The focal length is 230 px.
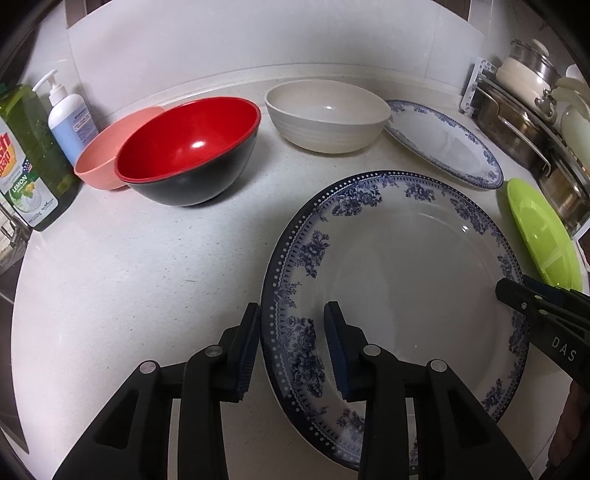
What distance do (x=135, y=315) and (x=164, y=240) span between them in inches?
2.52

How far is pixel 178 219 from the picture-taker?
0.171 m

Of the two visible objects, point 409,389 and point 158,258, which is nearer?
point 409,389

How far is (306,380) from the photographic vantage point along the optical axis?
0.327ft

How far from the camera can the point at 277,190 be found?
0.611 feet

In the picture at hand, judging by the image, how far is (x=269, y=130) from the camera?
0.240 metres

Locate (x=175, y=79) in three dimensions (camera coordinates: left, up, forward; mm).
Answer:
(158, 233, 211)

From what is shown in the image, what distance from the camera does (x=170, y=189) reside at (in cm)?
12.2

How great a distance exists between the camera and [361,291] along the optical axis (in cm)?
13.3

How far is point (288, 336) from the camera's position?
109 millimetres

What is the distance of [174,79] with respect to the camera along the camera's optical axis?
0.211 metres

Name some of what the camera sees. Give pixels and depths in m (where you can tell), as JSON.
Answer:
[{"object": "green soap bottle", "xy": [30, 159]}, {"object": "pink bowl", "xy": [103, 159]}, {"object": "cream bowl", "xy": [325, 115], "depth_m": 0.235}, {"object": "pump bottle", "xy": [66, 118]}]

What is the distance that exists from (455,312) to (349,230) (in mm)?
97

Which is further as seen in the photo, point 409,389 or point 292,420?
point 292,420

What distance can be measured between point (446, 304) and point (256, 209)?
0.521 feet

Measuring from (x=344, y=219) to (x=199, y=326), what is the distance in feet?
0.386

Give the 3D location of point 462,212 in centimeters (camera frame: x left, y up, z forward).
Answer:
(-14.5, 3.3, 15.1)

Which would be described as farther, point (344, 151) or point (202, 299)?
point (344, 151)
